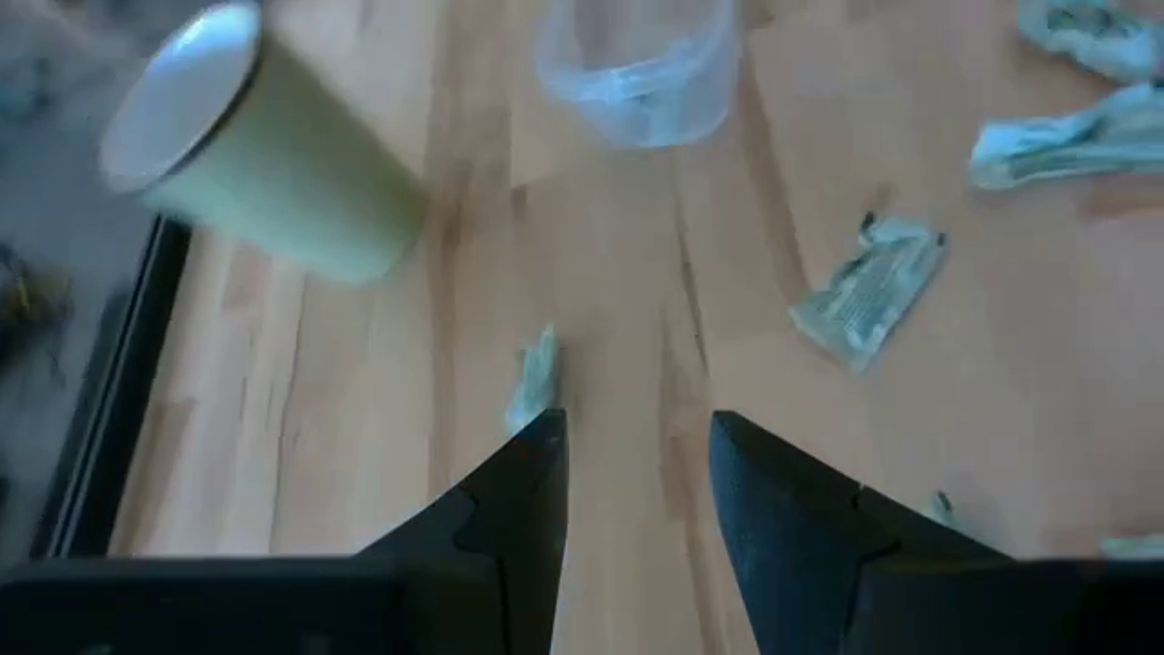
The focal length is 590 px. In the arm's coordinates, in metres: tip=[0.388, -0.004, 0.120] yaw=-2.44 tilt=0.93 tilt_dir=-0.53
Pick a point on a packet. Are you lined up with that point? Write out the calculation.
Packet: pixel (530, 379)
Going straight down, the gripper lands at: (750, 535)
Error right in the image ≈ -0.082 m
Error up in the image ≈ 0.070 m
Image right, in the arm's axes = (cos(yaw), sin(yaw)) = (cos(-2.44), sin(-2.44)) = (-0.764, -0.645)
Image up, in the arm's axes = (-sin(yaw), cos(yaw)) = (0.645, -0.764)
Move = error right * image right + error up * image up = -0.082 * (-0.764, -0.645) + 0.070 * (0.645, -0.764) = (0.108, -0.001) m
Target = tip + move = (0.388, -0.004) + (0.108, -0.001) = (0.496, -0.005) m
Distance to move = sqrt(0.108^2 + (-0.001)^2) = 0.108 m
Lined up (within 0.02 m)? 0.108 >= 0.02, so no
